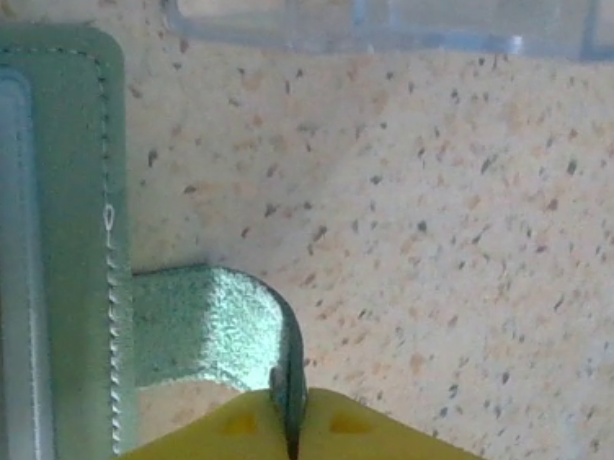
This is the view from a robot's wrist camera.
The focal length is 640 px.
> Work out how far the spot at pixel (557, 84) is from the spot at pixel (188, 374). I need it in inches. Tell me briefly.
Straight line: 4.1 in.
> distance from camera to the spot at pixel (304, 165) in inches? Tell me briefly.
About 4.7 in.
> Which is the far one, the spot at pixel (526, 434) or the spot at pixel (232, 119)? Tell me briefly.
The spot at pixel (526, 434).
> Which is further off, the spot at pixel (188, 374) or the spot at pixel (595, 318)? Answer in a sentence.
The spot at pixel (595, 318) is deeper.
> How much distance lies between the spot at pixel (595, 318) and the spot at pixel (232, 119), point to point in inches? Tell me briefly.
Just about 5.1 in.
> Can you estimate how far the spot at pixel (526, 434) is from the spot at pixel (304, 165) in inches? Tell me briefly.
Estimated: 4.6 in.
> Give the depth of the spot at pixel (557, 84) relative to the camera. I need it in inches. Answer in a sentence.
It's about 5.7 in away.
